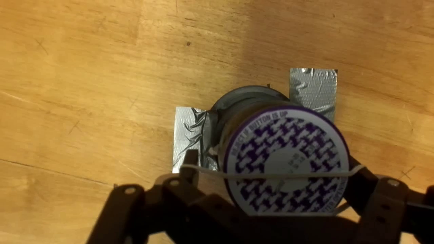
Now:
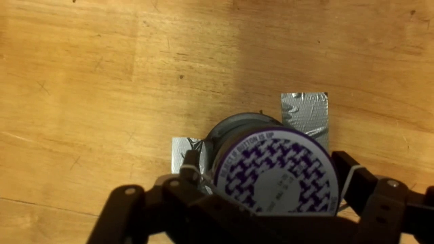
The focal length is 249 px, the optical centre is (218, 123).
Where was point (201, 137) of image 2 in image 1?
[206, 108]
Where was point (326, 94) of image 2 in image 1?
[336, 71]
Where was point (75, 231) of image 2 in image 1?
[72, 195]
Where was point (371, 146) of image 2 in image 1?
[376, 127]
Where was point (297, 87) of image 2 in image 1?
[307, 63]
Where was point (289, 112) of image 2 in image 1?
[297, 88]
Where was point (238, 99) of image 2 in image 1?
[246, 71]
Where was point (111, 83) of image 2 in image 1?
[114, 46]
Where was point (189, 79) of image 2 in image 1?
[196, 47]
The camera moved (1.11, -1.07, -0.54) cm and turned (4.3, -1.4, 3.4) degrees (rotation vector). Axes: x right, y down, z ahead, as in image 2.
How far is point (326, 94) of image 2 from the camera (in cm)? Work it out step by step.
In image 1: (336, 71)
Lens distortion: small
With the camera's turn undone = (336, 71) rotated by (-4.3, 1.4, -3.4) degrees = (339, 83)
Parallax in x = 339 - 326 = 13 px
Pixels from centre = 339 - 218 = 121 px
Depth = (focal length * move right - pixels from centre * move ahead) / parallax = (249 * 1.11 - 121 * (-0.54)) / 13 = (276.39 - (-65.34)) / 13 = 341.73 / 13 = 26.3 cm
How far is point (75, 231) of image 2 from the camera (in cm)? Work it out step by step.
In image 1: (72, 195)
Lens distortion: small
With the camera's turn undone = (72, 195) rotated by (-4.3, 1.4, -3.4) degrees = (81, 223)
Parallax in y = 223 - 231 = -8 px, too small to triangulate
Estimated depth ≈ 27.5 cm
